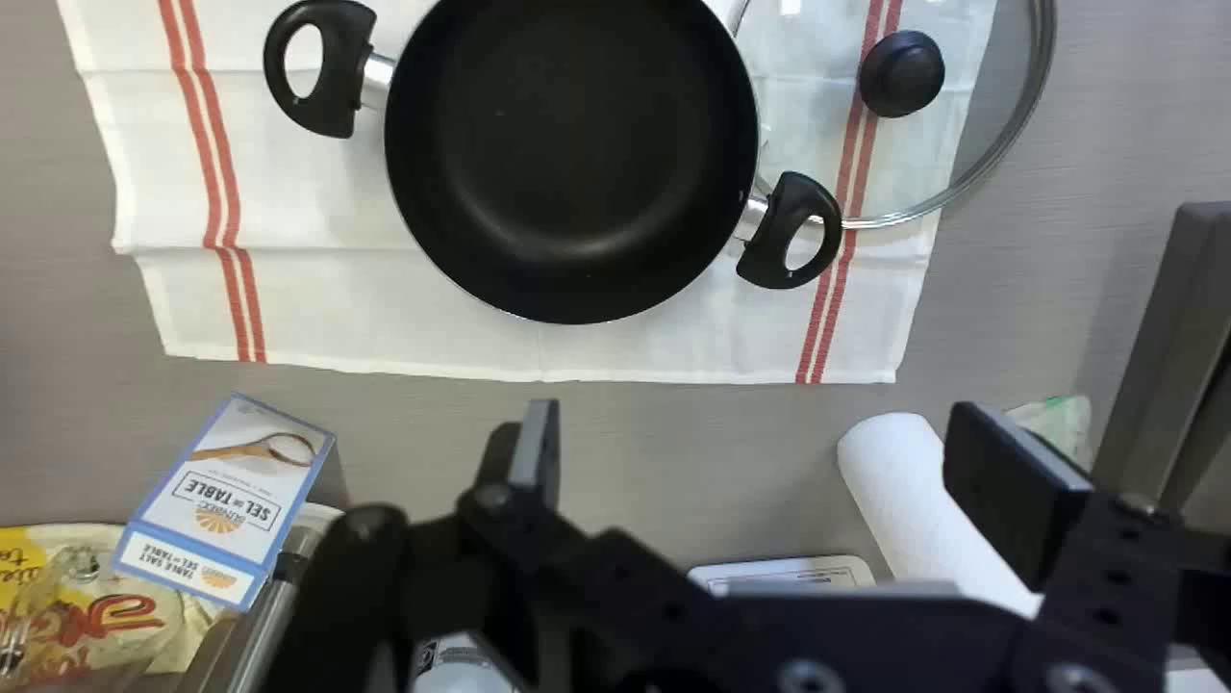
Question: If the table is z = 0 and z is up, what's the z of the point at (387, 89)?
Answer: Approximately 10.0 cm

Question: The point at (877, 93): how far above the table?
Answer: Approximately 4.3 cm

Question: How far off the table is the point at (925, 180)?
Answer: Approximately 0.0 cm

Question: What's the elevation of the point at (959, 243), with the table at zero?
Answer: Approximately 0.0 cm

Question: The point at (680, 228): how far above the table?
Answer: Approximately 2.1 cm

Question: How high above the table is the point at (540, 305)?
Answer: Approximately 7.2 cm

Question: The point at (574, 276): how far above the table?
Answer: Approximately 2.3 cm

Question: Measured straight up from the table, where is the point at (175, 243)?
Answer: Approximately 1.7 cm

